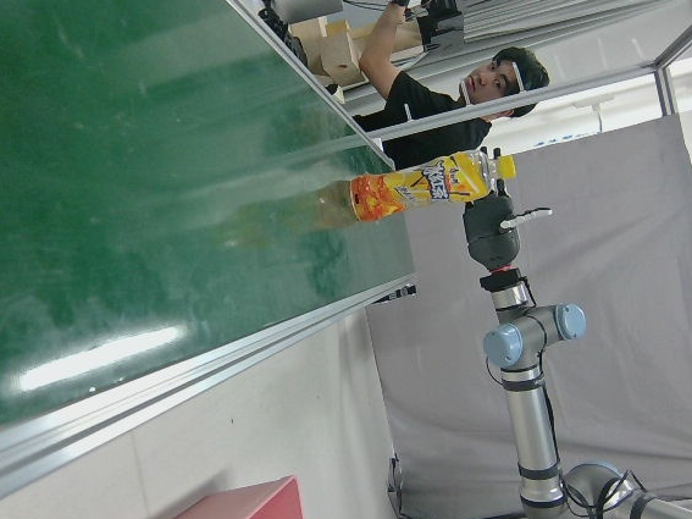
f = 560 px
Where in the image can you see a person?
427,103
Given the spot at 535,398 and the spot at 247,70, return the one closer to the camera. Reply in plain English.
Comparing the spot at 535,398 with the spot at 247,70, the nearer to the camera is the spot at 247,70.
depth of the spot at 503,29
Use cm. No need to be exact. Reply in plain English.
The spot at 503,29 appears at a camera distance of 266 centimeters.
